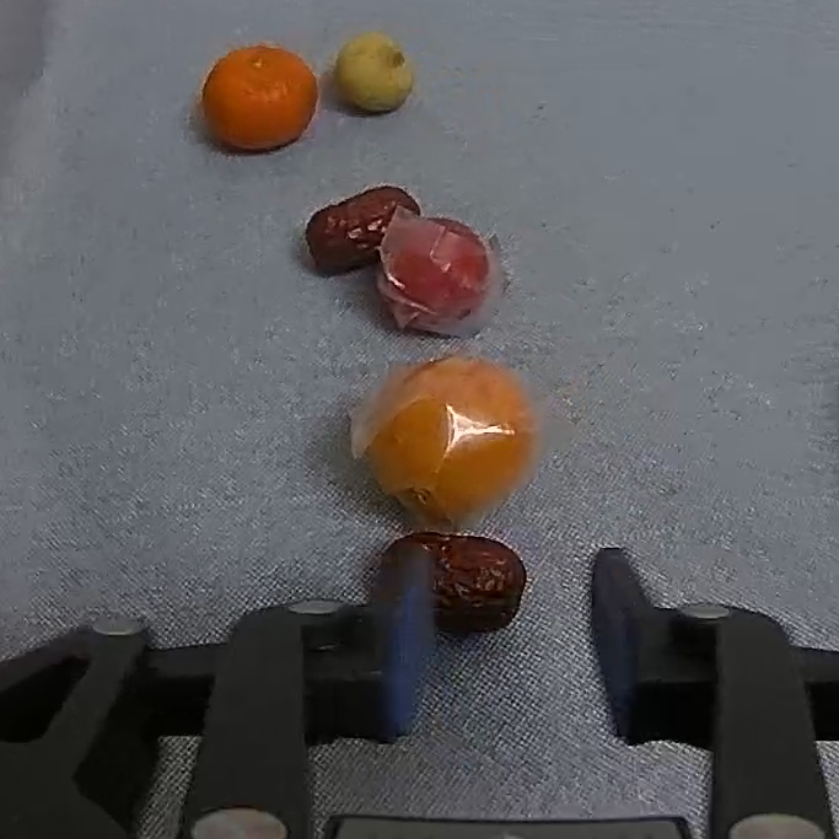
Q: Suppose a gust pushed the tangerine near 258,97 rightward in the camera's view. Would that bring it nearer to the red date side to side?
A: yes
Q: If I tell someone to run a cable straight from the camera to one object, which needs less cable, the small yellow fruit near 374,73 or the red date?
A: the red date
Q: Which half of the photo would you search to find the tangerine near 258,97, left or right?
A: left
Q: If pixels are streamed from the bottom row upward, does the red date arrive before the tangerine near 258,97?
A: yes
